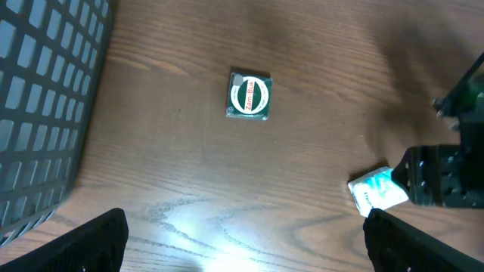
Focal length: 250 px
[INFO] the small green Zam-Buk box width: 6.1cm
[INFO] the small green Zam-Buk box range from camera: 36.3cm
